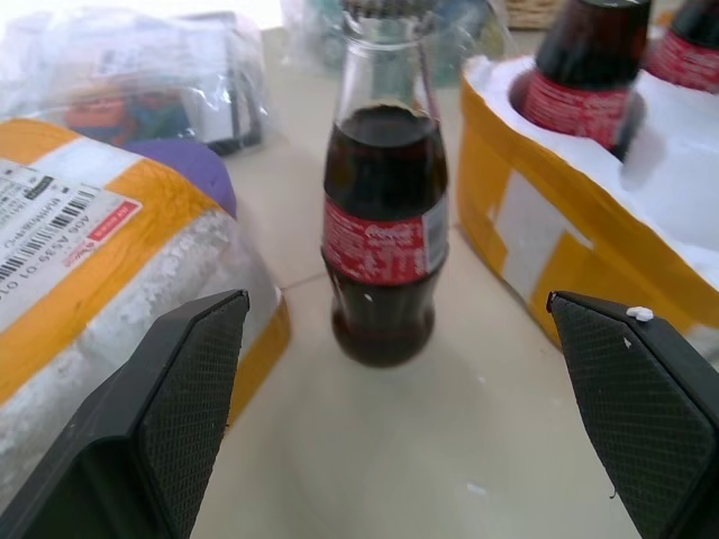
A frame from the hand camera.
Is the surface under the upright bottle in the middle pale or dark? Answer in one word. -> Pale
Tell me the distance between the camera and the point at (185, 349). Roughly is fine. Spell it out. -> Seventy-one millimetres.
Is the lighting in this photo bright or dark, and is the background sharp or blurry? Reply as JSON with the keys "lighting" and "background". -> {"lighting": "bright", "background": "blurry"}
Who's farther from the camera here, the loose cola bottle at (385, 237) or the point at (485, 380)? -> The point at (485, 380).
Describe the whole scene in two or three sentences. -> A glass bottle of dark cola with a red label stands upright between two black gripper fingers. To the left is a package wrapped in plastic and orange and white tape with a printed label, and to the right is a taped container holding more dark bottles. Clear plastic bags with assorted items lie in the background.
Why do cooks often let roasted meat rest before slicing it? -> Resting helps the meat keep more of its juices when it is cut.
